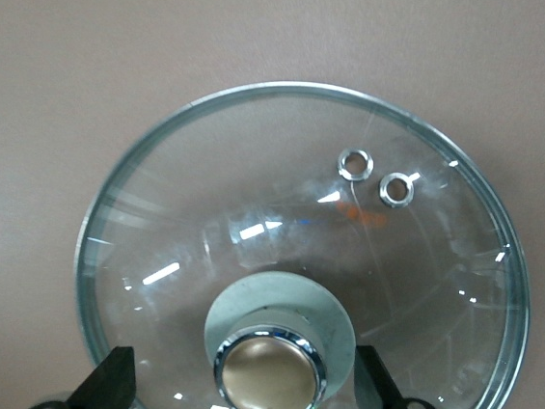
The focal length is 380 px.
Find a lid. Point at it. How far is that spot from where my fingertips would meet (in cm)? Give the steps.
Where the fingertips would meet: at (245, 354), depth ~ 16.4 cm
Lid: at (316, 182), depth ~ 18.8 cm
Ahead = object depth - fingertip depth = 18.8 - 16.4 = 2.4 cm
Right of the fingertips ~ 3.4 cm
Down from the fingertips ~ -7.8 cm
Straight-line distance = sqrt(ahead**2 + right**2 + down**2) = sqrt(2.4**2 + 3.4**2 + (-7.8)**2) = 8.8 cm
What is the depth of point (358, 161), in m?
0.183
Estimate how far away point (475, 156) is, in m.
0.176
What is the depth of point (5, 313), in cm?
23.3
